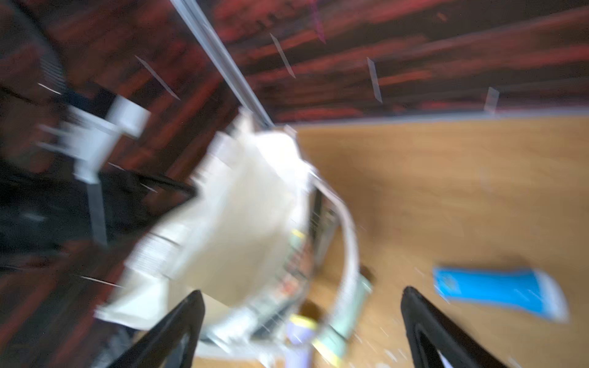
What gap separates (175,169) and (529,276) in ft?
2.403

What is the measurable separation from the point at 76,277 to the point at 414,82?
2.871ft

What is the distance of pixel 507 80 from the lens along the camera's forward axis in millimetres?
399

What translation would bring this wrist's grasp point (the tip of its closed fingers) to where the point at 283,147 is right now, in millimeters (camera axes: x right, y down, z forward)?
(-21, -100, 204)

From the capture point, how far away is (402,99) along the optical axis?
1.686ft

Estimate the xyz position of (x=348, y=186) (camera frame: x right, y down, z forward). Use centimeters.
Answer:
(12.4, 0.8, 47.6)

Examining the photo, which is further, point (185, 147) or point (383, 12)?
point (185, 147)

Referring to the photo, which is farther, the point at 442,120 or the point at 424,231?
the point at 442,120

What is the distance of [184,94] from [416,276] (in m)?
0.684

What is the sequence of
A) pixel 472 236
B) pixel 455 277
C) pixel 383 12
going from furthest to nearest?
pixel 383 12, pixel 472 236, pixel 455 277

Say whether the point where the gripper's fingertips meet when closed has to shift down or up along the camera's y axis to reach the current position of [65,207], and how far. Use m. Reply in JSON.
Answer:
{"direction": "up", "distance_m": 0.031}

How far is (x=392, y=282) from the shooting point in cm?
33.4

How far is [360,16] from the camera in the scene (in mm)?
410

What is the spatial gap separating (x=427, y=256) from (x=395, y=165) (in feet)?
0.631

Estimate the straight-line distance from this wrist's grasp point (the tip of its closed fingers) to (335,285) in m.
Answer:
0.305

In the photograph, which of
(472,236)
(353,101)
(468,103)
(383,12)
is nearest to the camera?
(472,236)

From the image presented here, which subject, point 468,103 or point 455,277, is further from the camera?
point 468,103

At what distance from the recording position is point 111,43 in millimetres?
450

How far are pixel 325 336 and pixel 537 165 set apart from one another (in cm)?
42.8

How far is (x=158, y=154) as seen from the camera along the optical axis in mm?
558

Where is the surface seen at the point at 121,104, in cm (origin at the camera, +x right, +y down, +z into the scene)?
(-18.5, -7.7, 21.8)

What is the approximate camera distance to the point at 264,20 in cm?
49.4

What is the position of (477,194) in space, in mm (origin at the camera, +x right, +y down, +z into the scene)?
(313, 18, 354)

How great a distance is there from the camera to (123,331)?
20.65 inches

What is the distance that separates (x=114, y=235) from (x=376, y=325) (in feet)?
1.163

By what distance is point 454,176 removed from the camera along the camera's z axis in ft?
1.271

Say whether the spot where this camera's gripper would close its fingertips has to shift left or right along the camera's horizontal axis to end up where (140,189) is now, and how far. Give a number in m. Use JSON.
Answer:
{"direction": "left", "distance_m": 0.173}
